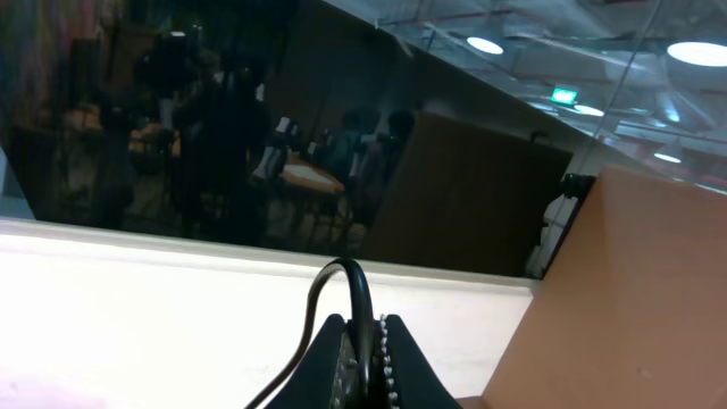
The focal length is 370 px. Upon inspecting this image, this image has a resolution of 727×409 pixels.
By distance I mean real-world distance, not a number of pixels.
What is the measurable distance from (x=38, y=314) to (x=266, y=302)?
0.323m

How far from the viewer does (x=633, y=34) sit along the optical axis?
3.340 ft

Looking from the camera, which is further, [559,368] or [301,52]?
[559,368]

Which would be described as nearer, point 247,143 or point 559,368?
point 247,143

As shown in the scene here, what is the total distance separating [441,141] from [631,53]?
0.682 metres

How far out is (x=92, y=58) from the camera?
50.8 cm

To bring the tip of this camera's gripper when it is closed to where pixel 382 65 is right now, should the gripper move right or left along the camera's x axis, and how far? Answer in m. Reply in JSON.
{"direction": "right", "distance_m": 0.030}

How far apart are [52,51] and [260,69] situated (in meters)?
0.272

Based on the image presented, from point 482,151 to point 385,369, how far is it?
0.821 m

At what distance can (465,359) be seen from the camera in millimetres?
1015

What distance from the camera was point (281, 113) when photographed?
63.3cm

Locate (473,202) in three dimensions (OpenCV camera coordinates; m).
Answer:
(0.254, -0.005, 0.876)

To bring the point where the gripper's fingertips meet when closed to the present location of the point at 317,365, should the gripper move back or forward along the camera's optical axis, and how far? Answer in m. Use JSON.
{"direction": "back", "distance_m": 0.028}

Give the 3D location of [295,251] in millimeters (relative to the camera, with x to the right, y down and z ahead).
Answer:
(-139, 92, 730)

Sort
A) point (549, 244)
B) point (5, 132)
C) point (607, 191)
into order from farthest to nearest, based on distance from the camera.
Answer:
1. point (549, 244)
2. point (607, 191)
3. point (5, 132)

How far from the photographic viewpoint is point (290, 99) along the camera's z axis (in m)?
0.632

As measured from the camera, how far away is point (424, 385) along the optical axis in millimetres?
61

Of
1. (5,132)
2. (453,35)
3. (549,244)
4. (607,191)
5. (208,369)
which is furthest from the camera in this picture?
(549,244)

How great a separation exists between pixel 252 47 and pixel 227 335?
49.7 centimetres

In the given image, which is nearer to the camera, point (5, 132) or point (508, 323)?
point (5, 132)

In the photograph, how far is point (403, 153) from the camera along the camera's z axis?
0.756m

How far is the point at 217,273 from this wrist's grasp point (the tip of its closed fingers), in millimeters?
576

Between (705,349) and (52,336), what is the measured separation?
114.5 cm

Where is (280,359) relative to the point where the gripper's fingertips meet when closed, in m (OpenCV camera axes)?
(-0.171, 0.275, 0.639)

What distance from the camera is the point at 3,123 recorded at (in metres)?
0.495

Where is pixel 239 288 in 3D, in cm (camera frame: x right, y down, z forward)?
(-22.0, 14.4, 63.7)

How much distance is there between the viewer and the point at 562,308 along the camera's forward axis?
0.966 m
